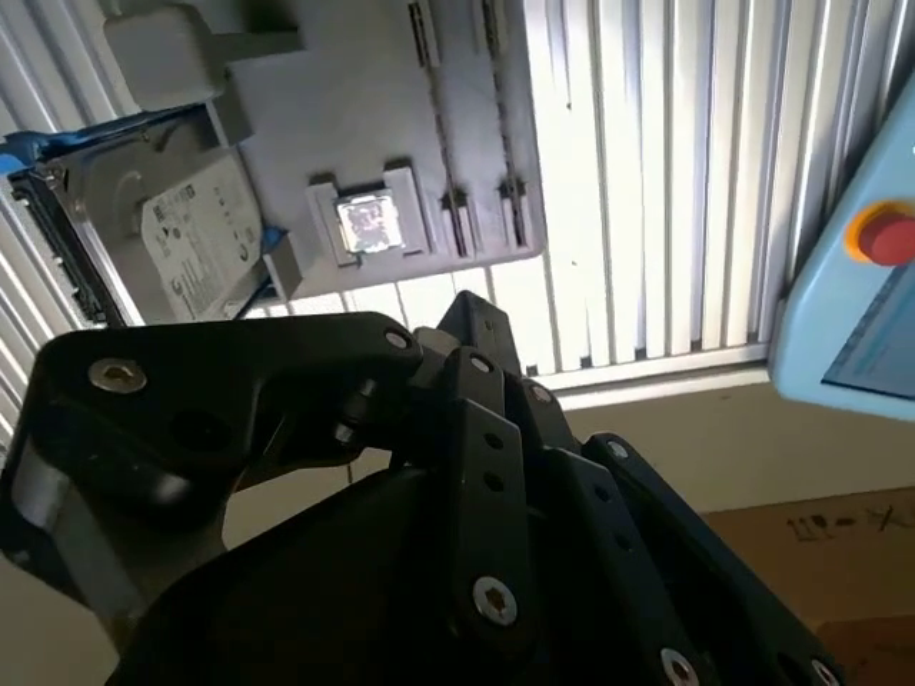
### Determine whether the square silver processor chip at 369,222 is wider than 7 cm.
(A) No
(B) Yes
A

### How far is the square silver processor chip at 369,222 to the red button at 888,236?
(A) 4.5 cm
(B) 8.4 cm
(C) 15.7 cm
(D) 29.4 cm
D

